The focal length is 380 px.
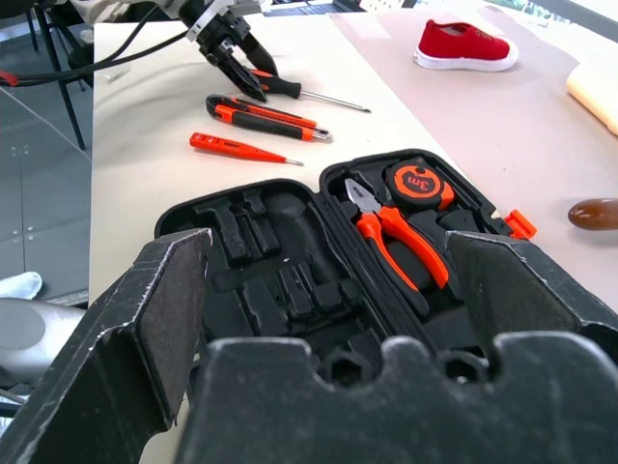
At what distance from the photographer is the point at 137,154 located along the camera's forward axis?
0.408 metres

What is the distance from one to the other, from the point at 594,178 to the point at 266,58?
41.4 centimetres

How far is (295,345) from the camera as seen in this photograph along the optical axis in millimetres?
51

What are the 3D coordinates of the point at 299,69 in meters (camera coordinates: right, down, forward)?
(-0.007, -0.231, 0.553)

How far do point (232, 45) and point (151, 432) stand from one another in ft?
1.575

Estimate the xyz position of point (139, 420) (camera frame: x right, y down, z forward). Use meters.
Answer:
(-0.027, 0.031, 0.063)

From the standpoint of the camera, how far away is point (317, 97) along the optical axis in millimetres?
503

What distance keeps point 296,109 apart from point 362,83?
4.73 inches

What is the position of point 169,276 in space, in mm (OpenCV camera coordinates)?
(-25, 9, 70)

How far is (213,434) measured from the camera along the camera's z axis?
0.041m

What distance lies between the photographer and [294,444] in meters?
0.040

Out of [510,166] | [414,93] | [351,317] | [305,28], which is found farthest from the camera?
[305,28]

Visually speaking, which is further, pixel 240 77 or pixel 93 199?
pixel 240 77

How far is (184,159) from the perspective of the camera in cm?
40.8

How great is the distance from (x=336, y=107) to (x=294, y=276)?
277mm

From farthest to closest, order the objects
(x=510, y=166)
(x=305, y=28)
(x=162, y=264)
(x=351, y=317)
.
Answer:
(x=305, y=28), (x=510, y=166), (x=351, y=317), (x=162, y=264)

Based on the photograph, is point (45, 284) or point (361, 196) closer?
point (361, 196)

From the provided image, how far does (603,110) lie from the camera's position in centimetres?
48.9

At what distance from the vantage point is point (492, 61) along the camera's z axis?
592mm

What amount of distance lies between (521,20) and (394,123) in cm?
48.3

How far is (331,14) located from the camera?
2.309ft

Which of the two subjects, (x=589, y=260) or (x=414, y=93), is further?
(x=414, y=93)

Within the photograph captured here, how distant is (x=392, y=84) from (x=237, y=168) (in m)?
0.279
